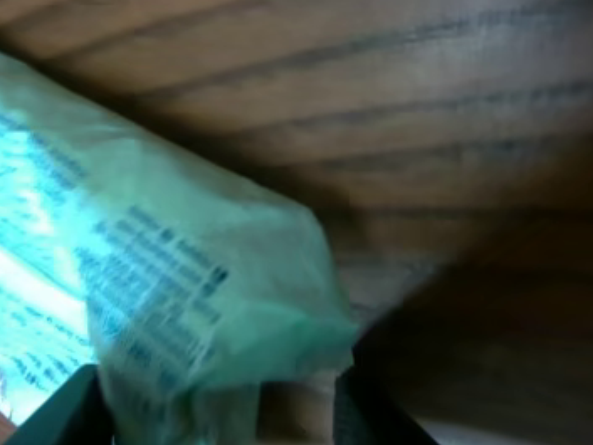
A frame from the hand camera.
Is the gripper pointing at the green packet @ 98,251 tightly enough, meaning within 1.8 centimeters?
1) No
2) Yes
1)

